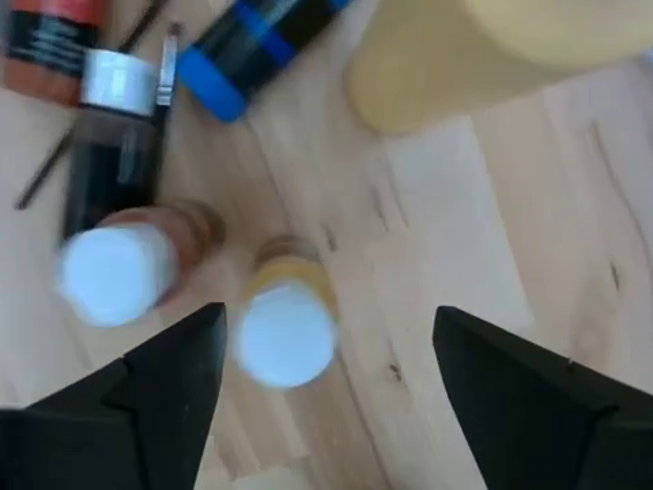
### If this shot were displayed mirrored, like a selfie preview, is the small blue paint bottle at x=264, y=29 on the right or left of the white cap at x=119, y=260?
Left

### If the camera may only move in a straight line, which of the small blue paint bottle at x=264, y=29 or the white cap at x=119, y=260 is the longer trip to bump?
The small blue paint bottle

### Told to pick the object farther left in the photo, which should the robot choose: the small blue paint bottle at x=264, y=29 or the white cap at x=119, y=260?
The white cap

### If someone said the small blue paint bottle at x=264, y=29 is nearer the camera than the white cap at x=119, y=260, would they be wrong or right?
Wrong

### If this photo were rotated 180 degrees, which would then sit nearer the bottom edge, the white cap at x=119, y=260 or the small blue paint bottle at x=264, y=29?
The small blue paint bottle

